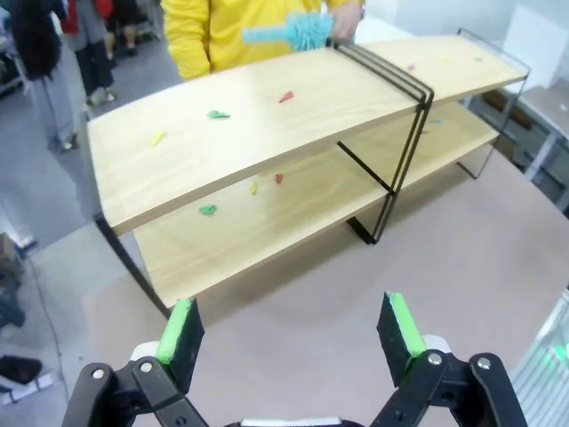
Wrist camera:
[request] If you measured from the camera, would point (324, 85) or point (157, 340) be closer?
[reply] Point (324, 85)
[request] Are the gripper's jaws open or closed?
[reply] Open
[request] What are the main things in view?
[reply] Wooden shelves with metal frames, small colored pieces, a blue duster-like tool, a table, people, gripper jaws
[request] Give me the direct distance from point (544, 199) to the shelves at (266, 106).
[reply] 89.8 centimeters
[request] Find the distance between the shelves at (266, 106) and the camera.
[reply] 36.6 centimeters
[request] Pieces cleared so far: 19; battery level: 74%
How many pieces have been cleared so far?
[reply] 19 pieces
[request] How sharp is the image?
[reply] The image is somewhat soft and blurry, especially in the background.
